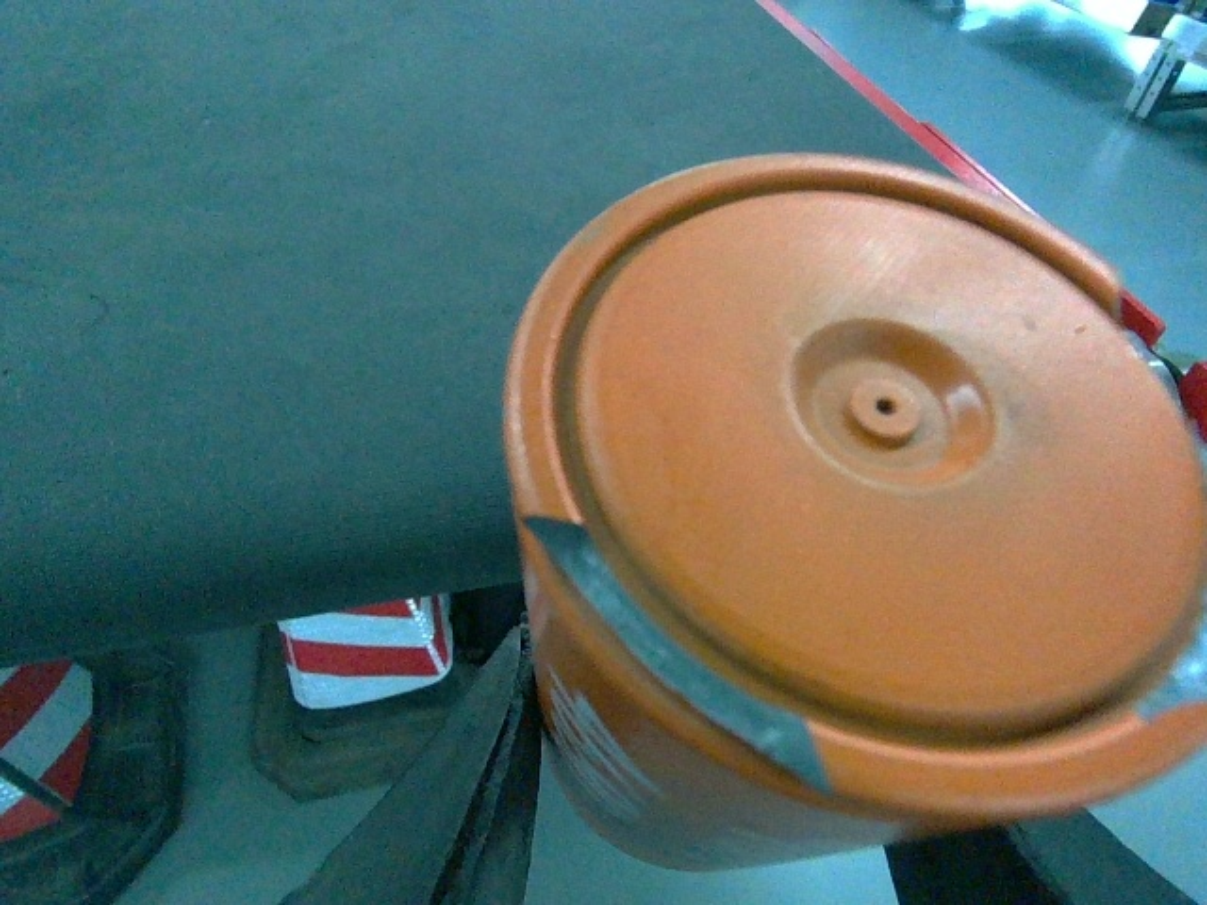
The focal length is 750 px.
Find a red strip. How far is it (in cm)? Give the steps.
Position in the image: (308, 655)
Edges: (290, 656), (435, 665)
Span in pixels = √((435 − 290)² + (665 − 656)²) = 145 px
Actual span ≈ 16.9 cm
Depth = focal length × actual span ÷ span in pixels = 750 × 16.9 ÷ 145 = 87.4 cm
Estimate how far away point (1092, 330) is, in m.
0.063
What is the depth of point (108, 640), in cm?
33.9
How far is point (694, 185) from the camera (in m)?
0.066
